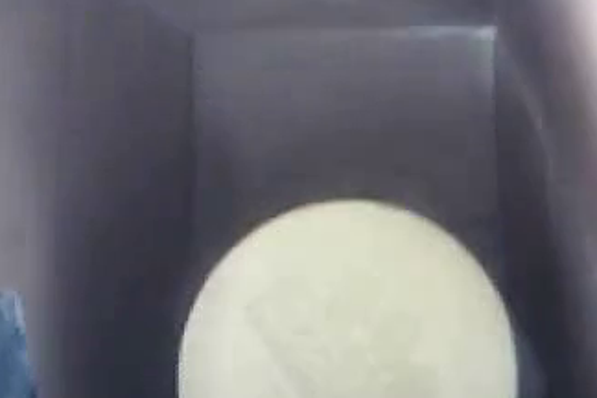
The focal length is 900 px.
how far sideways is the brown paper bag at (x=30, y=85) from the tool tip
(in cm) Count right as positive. -9.9
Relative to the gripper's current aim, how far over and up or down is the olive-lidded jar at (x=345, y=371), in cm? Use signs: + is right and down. (-1.0, 8.1)
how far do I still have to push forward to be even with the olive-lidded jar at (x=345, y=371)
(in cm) 10.8
